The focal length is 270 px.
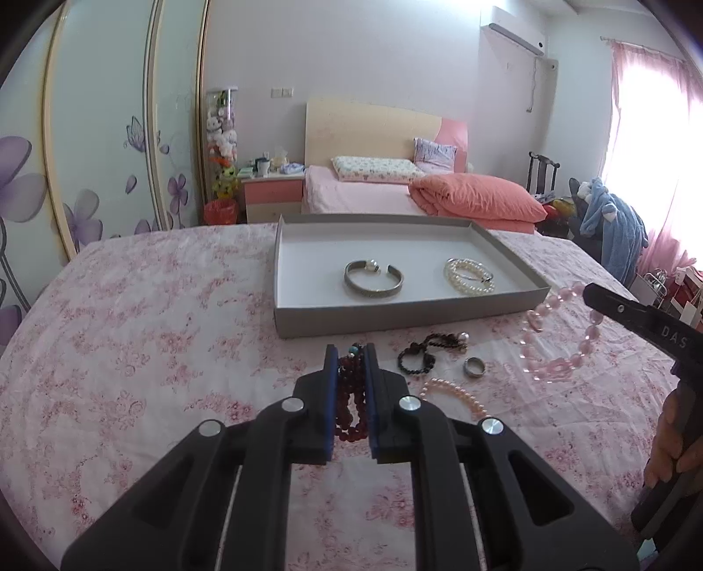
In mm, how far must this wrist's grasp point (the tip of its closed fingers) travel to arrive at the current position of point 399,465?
87

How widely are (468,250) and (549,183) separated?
9.019ft

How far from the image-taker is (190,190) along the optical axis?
1.648 metres

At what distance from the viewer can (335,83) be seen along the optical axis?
5.609 ft

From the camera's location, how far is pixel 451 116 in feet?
6.600

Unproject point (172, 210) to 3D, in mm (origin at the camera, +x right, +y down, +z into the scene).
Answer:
(-1113, -473, 1367)

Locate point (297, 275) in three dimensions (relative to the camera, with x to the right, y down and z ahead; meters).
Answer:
(-0.060, -0.013, 0.304)

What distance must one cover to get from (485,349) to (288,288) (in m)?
0.210

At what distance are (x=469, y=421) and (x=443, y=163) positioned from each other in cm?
232.4

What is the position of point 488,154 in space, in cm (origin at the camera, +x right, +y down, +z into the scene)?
(142.7, -136.5, 229.6)

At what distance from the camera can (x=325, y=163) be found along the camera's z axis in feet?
6.634

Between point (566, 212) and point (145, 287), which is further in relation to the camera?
point (566, 212)

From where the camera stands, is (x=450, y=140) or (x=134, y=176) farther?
(x=450, y=140)

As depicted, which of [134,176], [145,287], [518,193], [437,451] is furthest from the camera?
[518,193]

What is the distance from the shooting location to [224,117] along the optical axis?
1525 millimetres

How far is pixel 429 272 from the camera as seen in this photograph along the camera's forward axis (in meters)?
0.333

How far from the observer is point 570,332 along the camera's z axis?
0.835 feet

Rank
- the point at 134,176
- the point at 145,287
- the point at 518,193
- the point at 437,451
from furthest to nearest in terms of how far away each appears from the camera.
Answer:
the point at 518,193, the point at 134,176, the point at 145,287, the point at 437,451

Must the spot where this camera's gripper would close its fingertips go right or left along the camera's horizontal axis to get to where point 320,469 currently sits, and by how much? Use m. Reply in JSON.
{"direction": "left", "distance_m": 0.018}

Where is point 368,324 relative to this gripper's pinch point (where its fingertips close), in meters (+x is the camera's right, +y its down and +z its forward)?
(0.016, -0.001, 0.104)

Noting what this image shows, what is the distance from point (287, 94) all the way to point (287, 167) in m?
0.638

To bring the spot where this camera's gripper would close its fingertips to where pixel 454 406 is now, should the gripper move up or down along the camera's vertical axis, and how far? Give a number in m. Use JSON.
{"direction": "down", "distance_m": 0.057}

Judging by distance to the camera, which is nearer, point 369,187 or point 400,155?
point 369,187

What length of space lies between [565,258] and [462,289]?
0.365 meters

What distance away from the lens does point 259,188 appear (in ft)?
5.824

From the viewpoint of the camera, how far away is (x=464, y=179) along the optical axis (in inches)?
49.83

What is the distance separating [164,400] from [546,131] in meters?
3.602
